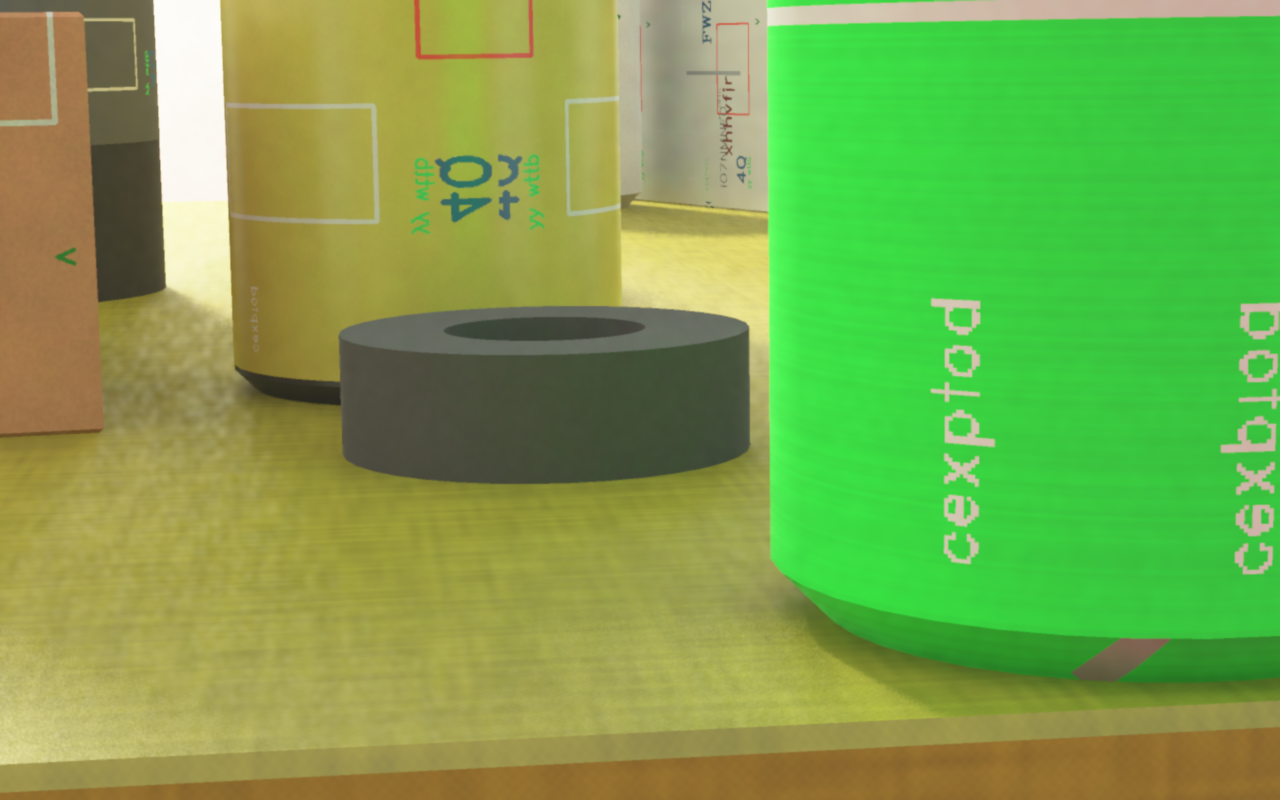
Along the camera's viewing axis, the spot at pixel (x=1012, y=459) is 229 mm out.
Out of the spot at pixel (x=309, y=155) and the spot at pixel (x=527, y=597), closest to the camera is the spot at pixel (x=527, y=597).
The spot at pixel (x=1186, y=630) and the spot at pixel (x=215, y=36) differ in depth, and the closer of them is the spot at pixel (x=1186, y=630).
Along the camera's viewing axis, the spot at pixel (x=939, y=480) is 233 mm out.
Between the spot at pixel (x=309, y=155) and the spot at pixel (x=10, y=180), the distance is 53 mm.
